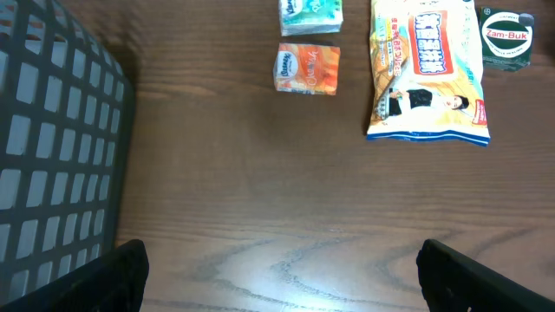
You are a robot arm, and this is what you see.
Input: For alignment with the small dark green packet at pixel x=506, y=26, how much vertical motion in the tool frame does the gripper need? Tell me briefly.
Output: Roughly 2.6 inches up.
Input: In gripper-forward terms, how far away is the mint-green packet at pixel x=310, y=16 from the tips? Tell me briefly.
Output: 11.7 inches.
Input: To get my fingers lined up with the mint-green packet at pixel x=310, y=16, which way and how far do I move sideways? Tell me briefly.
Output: I'd say 1.4 inches to the right.
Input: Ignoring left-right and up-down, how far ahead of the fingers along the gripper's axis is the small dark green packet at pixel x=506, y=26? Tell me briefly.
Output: 11.2 inches forward.
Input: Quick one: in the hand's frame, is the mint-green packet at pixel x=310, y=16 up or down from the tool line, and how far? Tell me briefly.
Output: It's 2.9 inches up.
